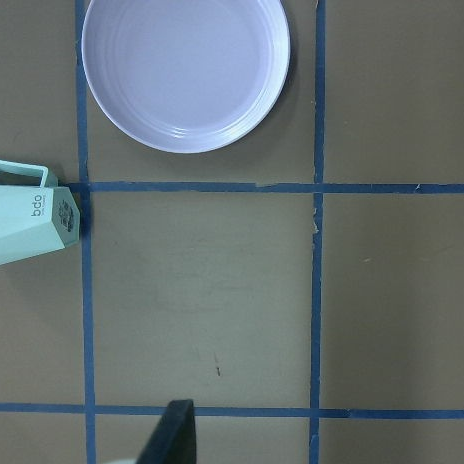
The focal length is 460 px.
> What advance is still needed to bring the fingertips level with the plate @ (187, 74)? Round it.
33cm.
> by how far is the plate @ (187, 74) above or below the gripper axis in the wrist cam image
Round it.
Up: 19cm.
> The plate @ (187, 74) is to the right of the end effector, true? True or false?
False.
